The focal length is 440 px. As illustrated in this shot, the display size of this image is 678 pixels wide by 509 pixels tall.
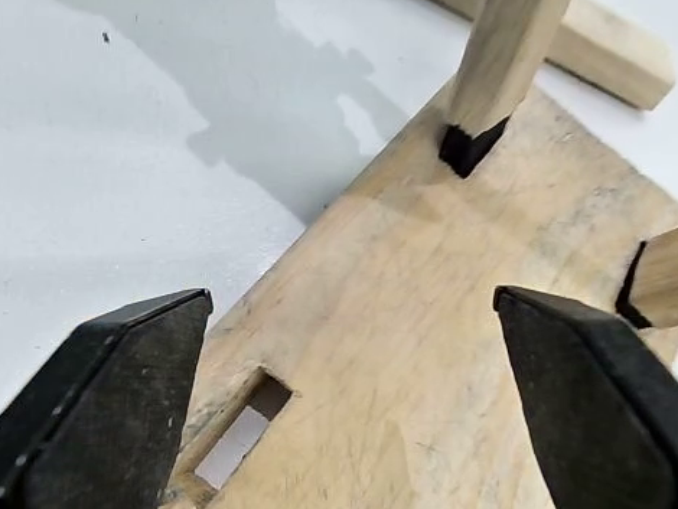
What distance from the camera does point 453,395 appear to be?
134mm

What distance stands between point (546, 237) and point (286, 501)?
12.7 cm

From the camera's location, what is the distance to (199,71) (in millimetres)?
189

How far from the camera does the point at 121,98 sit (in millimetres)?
178

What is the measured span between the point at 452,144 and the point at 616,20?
0.139 metres

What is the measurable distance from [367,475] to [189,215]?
4.32 inches

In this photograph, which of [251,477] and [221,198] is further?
[221,198]

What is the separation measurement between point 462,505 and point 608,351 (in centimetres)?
8.4

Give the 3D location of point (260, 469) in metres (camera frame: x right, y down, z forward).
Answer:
(-0.021, 0.058, 0.116)

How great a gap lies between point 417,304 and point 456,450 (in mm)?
46

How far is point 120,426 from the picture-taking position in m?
0.066

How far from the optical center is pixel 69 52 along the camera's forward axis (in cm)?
18.0

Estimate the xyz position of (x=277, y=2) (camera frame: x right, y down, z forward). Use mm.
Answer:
(-28, -116, 210)

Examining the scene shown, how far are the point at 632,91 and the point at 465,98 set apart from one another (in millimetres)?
139

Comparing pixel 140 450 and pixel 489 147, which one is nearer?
pixel 140 450

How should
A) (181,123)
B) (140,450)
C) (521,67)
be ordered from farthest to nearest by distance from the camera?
(181,123)
(521,67)
(140,450)

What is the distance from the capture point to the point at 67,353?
0.067m

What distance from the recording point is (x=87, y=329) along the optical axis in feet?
0.235

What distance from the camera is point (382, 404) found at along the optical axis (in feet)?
0.422

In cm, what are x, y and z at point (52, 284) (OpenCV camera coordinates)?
(-9.4, 1.0, 14.9)

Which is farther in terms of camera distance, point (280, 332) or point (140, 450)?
point (280, 332)

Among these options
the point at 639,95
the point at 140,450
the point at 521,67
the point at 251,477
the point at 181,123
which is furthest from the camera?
the point at 639,95

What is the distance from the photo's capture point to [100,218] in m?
0.160
